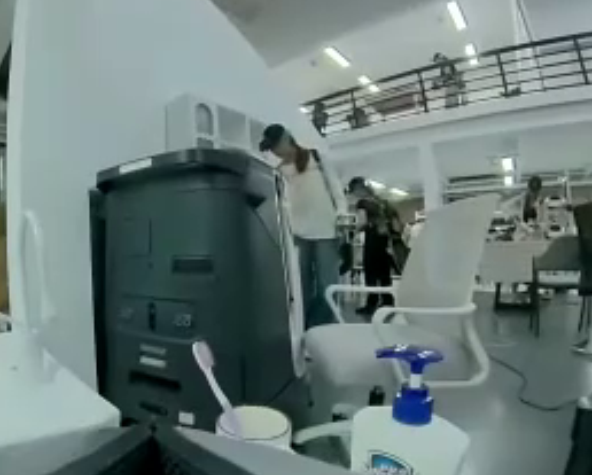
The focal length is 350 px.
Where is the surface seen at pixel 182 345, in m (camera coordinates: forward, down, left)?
(0.906, 0.304, 0.302)

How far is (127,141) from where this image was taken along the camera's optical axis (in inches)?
78.06

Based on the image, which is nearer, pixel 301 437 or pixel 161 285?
pixel 161 285

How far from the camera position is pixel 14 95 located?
33.03 inches

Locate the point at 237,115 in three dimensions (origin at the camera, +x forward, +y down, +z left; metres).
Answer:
(2.778, -0.993, 0.431)

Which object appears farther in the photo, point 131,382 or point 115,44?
point 115,44

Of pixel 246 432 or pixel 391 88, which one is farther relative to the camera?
pixel 391 88

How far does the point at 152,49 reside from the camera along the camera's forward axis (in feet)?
7.273

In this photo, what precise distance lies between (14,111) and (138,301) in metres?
0.758

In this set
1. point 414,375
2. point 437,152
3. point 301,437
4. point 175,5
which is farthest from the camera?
point 437,152

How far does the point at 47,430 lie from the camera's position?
341mm

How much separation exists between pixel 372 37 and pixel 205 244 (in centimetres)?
666.6

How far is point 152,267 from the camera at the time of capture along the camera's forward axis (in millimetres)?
946

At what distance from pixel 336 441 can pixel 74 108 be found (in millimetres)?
1536

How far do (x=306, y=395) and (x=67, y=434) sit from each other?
110.8 cm

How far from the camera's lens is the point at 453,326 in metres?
1.012

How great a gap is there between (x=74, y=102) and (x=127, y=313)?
0.740m

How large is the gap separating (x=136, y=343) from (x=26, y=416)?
0.598 meters

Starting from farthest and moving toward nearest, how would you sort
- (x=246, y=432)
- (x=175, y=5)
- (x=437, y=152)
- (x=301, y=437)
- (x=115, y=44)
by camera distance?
1. (x=437, y=152)
2. (x=175, y=5)
3. (x=115, y=44)
4. (x=301, y=437)
5. (x=246, y=432)

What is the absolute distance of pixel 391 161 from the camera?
6097 millimetres

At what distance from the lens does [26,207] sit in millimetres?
801

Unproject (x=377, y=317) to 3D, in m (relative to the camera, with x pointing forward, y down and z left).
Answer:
(0.890, 0.193, -0.205)

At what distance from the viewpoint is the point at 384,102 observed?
6172 millimetres
